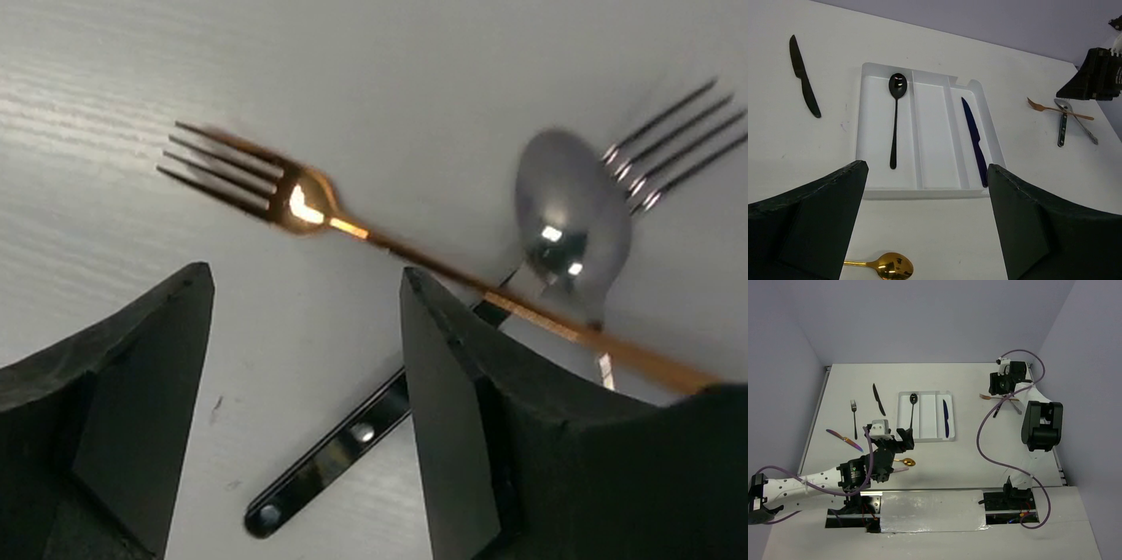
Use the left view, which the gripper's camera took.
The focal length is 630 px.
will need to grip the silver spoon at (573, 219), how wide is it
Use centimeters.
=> It's about 4.6 centimeters across.
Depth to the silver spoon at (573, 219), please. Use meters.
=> I'd say 0.209 meters.
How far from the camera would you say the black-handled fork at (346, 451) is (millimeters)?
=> Estimated at 217 millimeters.
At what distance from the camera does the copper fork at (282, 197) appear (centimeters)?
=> Looks like 21.8 centimeters.
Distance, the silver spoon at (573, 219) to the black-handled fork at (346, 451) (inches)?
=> Approximately 4.4 inches.
